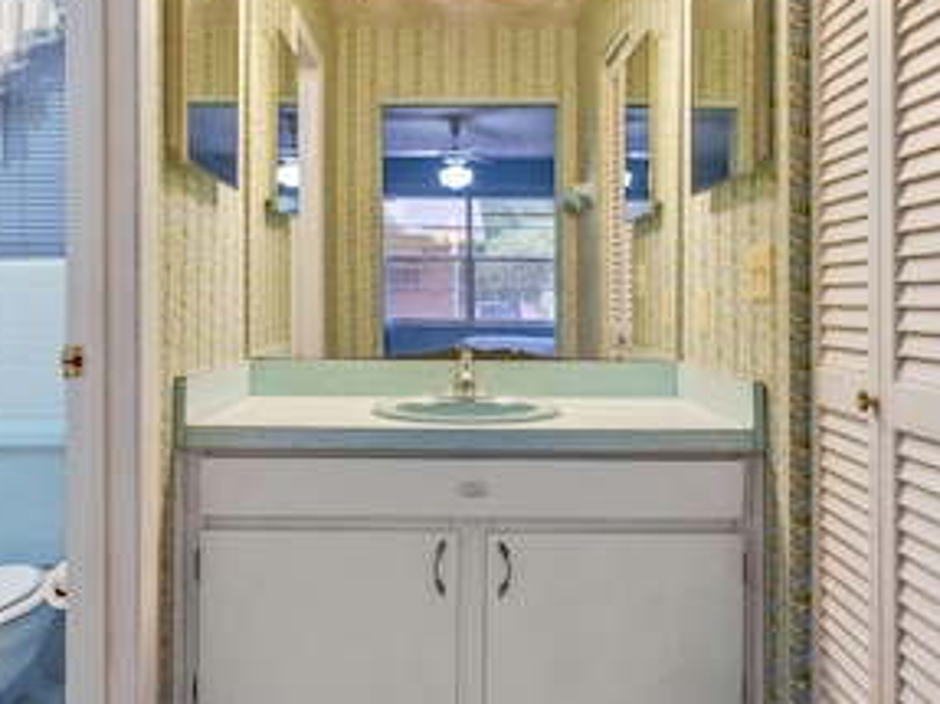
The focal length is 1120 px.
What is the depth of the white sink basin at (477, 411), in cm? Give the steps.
Opposite edges: (373, 411), (560, 411)
Physical size: about 41.4 cm
Size in pixels = 560 - 373 = 187 px
Distance from the camera = focal length * physical size / size in pixels = 1120 * 41.4 / 187 = 248.0 cm
